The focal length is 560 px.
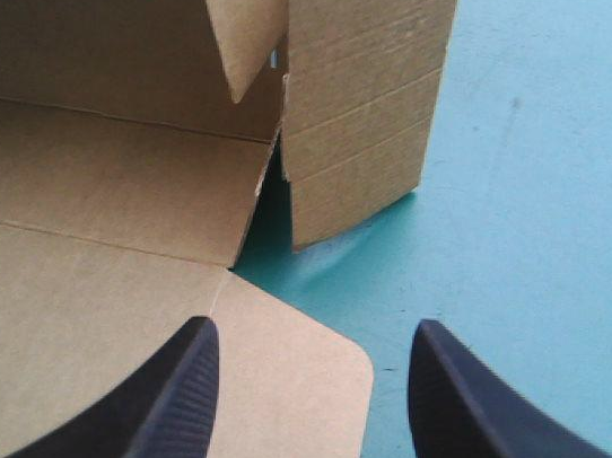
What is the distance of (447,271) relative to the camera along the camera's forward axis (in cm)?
33.4

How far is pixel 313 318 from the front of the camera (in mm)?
322

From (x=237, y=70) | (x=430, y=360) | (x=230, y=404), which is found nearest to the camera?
(x=430, y=360)

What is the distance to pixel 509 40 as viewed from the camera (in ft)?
1.387

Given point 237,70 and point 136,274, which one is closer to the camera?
point 237,70

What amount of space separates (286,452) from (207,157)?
0.195 metres

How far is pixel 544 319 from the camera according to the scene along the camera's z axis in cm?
31.7

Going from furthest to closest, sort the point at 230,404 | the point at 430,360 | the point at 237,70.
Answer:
the point at 230,404 > the point at 237,70 > the point at 430,360

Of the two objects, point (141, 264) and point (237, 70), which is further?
point (141, 264)

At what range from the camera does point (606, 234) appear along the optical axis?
34.1 centimetres

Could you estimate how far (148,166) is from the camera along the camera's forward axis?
0.378 meters

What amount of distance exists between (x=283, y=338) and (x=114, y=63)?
19.6 cm

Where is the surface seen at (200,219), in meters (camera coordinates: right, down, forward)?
(-0.067, -0.006, 0.356)

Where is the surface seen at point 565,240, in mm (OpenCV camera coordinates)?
(157, 7, 340)

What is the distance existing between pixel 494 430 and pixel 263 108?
0.310 meters

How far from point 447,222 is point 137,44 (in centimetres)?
21.4

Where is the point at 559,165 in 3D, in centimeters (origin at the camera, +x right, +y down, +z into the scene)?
(16.6, -4.2, 36.7)

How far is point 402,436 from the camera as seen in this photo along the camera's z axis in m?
0.291

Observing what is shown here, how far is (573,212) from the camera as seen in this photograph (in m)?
0.349

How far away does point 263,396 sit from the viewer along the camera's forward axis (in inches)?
11.90

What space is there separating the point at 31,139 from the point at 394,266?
0.267 metres

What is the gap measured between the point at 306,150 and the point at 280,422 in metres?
0.143

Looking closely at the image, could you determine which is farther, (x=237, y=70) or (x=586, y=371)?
(x=586, y=371)
